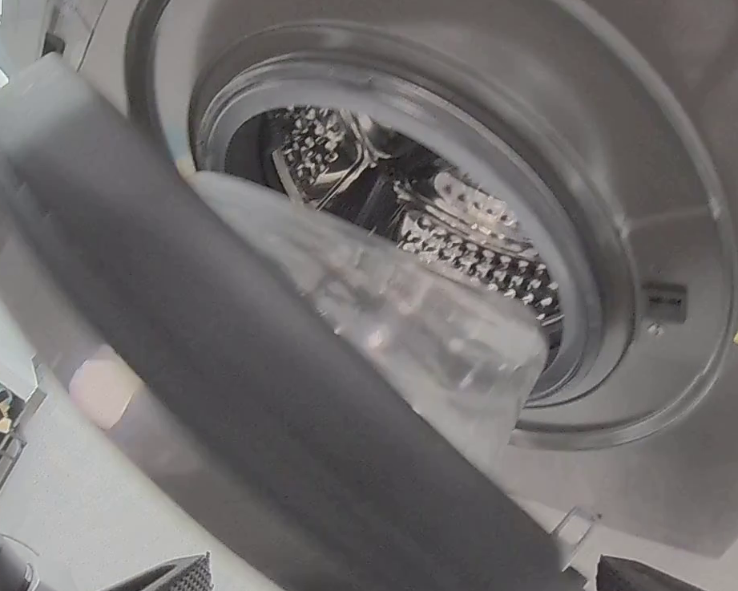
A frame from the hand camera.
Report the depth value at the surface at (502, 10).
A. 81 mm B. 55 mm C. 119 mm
C. 119 mm
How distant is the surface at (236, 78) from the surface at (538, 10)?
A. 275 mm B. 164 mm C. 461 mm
B. 164 mm
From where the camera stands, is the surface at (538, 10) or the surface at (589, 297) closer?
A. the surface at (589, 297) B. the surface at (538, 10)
B. the surface at (538, 10)
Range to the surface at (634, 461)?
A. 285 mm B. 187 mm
A. 285 mm
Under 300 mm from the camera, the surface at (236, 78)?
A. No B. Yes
B. Yes
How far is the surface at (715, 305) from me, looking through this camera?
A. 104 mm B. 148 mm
B. 148 mm
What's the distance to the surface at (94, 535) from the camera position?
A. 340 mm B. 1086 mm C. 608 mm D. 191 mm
B. 1086 mm
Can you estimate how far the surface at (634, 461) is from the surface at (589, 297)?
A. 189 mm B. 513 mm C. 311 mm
A. 189 mm
